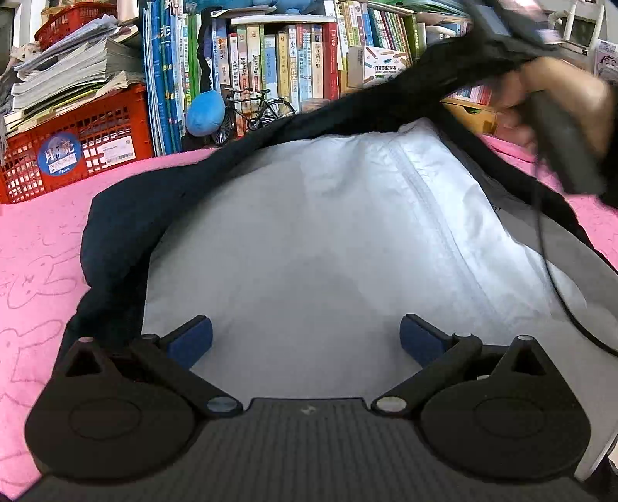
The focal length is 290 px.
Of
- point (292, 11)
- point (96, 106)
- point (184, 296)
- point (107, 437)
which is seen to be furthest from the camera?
point (292, 11)

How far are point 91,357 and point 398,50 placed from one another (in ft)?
2.36

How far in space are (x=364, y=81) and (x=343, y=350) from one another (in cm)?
51.8

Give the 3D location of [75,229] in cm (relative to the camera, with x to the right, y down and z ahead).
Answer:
(-25.4, -2.3, 24.0)

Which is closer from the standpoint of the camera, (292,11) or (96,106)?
(96,106)

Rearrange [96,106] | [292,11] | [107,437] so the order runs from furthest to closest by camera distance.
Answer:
[292,11] > [96,106] > [107,437]

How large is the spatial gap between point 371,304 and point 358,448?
107mm

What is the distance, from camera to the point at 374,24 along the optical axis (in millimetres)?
469

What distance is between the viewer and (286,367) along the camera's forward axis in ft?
0.41

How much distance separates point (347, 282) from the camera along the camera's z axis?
6.32 inches

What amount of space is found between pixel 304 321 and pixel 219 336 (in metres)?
0.04

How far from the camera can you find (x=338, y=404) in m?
0.06

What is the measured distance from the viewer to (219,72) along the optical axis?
0.42 m

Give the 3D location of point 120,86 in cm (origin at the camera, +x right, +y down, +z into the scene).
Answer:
(-25.1, -21.9, 27.8)

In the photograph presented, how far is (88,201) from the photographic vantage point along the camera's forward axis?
0.974 feet

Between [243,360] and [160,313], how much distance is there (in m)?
0.05

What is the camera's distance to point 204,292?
6.01 inches

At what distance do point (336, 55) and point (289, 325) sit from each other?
0.51 m

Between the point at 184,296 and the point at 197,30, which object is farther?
the point at 197,30

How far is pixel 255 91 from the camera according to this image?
0.46 meters

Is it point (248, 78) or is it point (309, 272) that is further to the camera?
point (248, 78)

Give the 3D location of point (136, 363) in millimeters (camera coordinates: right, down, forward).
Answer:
(-55, 36, 76)

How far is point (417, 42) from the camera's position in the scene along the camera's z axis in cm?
50.8
